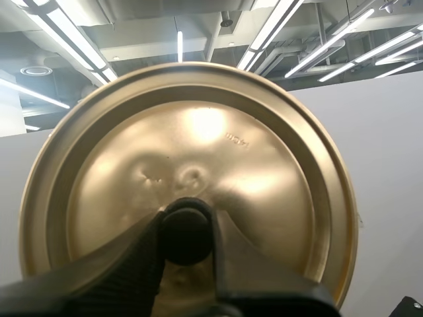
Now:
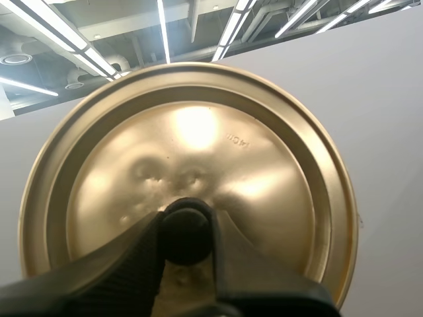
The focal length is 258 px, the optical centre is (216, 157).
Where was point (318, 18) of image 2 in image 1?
[327, 64]
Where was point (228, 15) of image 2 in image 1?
[242, 52]
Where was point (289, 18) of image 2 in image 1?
[299, 60]
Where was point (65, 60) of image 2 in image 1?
[82, 76]
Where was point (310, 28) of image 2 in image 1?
[319, 72]
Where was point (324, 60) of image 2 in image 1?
[333, 109]
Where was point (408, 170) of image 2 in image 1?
[409, 224]
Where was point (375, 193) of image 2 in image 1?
[375, 245]
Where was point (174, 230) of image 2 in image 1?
moved
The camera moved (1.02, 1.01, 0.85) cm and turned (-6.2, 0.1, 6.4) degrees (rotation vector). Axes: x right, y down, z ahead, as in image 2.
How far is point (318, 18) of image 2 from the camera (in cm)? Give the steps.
Match in image 1: (327, 64)
Lens distortion: small
With the camera's turn undone = (327, 64) rotated by (6.2, -0.1, -6.4) degrees = (319, 19)
Disparity in x = 319 - 318 = 1 px, too small to triangulate
Estimated depth ≈ 424.2 cm
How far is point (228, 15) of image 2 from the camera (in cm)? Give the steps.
Match in image 1: (242, 52)
Lens distortion: small
With the camera's turn undone = (242, 52) rotated by (6.2, -0.1, -6.4) degrees = (229, 15)
Disparity in x = 229 - 228 = 1 px, too small to triangulate
Estimated depth ≈ 353.8 cm
